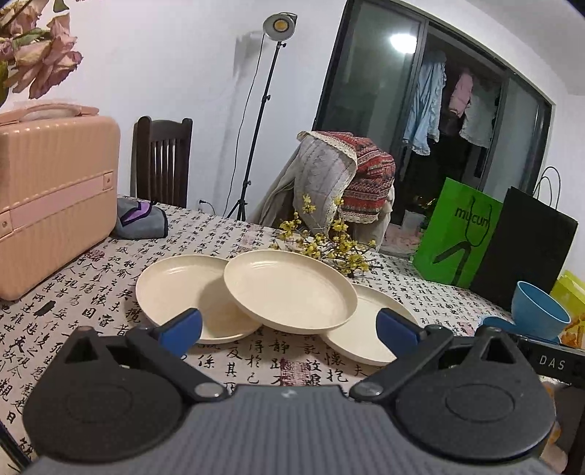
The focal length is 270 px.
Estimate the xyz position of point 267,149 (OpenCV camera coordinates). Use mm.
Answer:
(-148, -631, 1767)

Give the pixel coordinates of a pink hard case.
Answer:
[51,197]

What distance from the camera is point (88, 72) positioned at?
1.349 feet

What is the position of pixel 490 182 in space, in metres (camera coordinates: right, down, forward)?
(1.924, -0.590, 2.058)

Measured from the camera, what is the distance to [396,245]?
3.204 m

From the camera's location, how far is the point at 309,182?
1.126 metres

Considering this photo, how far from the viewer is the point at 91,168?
1.162 feet

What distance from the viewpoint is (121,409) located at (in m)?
0.044

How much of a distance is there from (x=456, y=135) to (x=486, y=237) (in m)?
2.755

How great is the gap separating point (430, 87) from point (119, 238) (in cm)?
292.1

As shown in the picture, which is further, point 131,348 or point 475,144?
point 475,144

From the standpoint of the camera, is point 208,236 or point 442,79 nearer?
point 208,236

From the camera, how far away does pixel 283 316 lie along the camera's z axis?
1.198ft

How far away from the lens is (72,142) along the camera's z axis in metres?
0.288

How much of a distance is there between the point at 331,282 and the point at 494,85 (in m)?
3.072

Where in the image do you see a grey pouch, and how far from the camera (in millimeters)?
[141,219], 547 millimeters

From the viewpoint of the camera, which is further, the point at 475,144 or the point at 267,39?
the point at 475,144

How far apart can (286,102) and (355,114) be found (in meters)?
0.588

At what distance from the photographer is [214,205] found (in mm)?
1906
